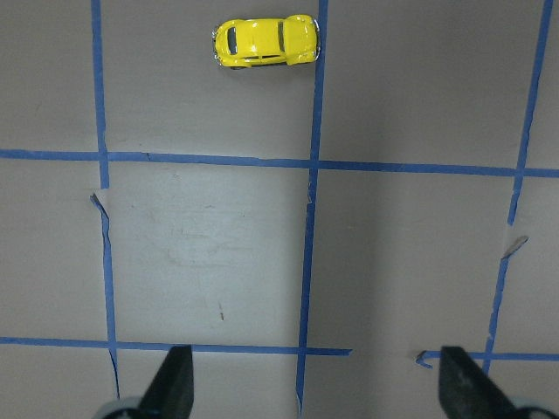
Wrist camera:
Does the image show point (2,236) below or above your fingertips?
above
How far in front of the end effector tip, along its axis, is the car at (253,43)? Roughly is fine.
0.28 m
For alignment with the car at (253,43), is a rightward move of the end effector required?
no
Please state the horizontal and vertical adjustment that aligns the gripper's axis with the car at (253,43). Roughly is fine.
left by 0.04 m and up by 0.20 m
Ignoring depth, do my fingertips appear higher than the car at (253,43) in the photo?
no
